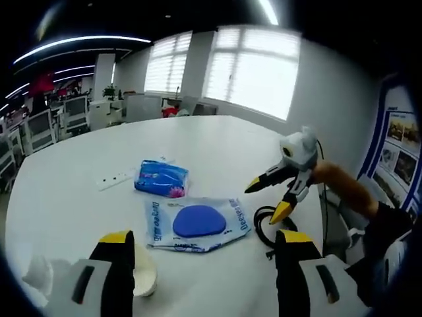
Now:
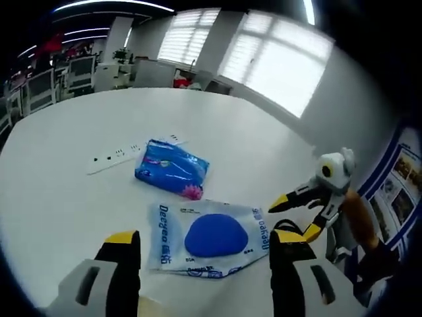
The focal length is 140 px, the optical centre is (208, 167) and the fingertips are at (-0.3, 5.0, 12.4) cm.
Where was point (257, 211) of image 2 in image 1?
[233, 200]
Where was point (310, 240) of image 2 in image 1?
[281, 216]
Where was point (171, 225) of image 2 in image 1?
[161, 215]
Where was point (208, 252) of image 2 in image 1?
[192, 233]
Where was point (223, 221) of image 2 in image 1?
[203, 210]
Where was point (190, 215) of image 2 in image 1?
[176, 207]
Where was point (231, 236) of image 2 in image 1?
[210, 220]
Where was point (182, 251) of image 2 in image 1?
[170, 232]
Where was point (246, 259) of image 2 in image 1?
[225, 238]
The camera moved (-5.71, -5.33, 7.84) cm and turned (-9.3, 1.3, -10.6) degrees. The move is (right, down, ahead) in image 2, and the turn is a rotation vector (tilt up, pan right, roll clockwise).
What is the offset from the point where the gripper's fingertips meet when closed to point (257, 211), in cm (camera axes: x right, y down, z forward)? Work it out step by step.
Match in image 1: (233, 200)
Lens distortion: too large to triangulate
Estimated depth ≈ 26.4 cm
Right of the camera ≈ 10.1 cm
Down from the camera ≈ 8.9 cm
From the fingertips = (right, down, depth) − fingertips = (10.1, 8.9, 26.4) − (-0.3, 5.0, 12.4) = (10.4, 3.9, 14.0) cm
Between the fingers? no
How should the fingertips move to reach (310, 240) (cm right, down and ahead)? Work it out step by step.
Match in image 1: (281, 216)
Lens distortion: too large to triangulate
Estimated depth ≈ 16.5 cm
Right of the camera ≈ 17.3 cm
Down from the camera ≈ 12.3 cm
From the fingertips = (right, down, depth) − fingertips = (17.3, 12.3, 16.5) − (-0.3, 5.0, 12.4) = (17.6, 7.3, 4.1) cm
Between the fingers? no
